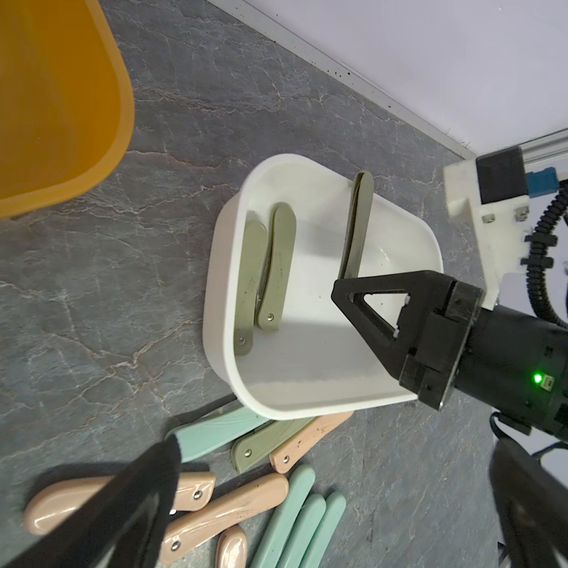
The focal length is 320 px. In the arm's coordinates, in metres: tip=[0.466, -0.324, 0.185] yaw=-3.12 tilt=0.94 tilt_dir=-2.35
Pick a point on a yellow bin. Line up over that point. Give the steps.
Yellow bin: pixel (13, 123)
Where the gripper would land: (153, 387)
Offset right in the picture ≈ -0.078 m
Offset up in the picture ≈ 0.138 m
Picture right, in the arm's axes = (cos(yaw), sin(yaw)) = (cos(-3.12), sin(-3.12)) = (-1.000, -0.022)
Picture up, in the arm's axes = (-sin(yaw), cos(yaw)) = (0.022, -1.000)
Move = offset right × picture right + offset up × picture up = -0.078 × (-1.000, -0.022) + 0.138 × (0.022, -1.000) = (0.081, -0.136) m
Target = tip + move = (0.466, -0.324) + (0.081, -0.136) = (0.547, -0.460) m
Length of the move = √(0.081² + (-0.136)²) = 0.158 m
Lined up to begin with (within 0.02 m)? 0.158 ≥ 0.02, so no
